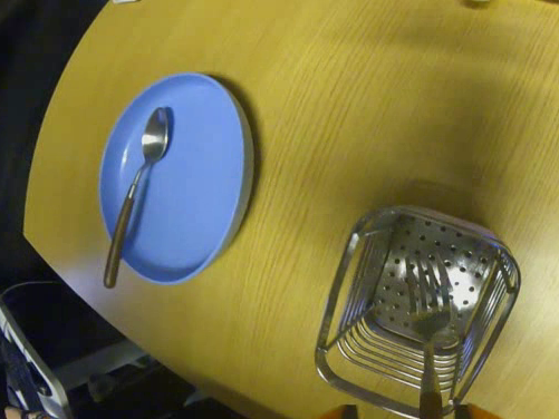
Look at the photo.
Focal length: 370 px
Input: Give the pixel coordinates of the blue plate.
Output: x=194, y=192
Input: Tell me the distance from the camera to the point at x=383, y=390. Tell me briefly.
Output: It's about 0.24 m away.
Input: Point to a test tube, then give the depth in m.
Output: I can't tell, because I don't see any test tube.
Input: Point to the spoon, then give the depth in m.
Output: x=136, y=189, 0.35 m
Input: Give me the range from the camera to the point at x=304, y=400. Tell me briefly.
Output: Depth: 0.28 m.
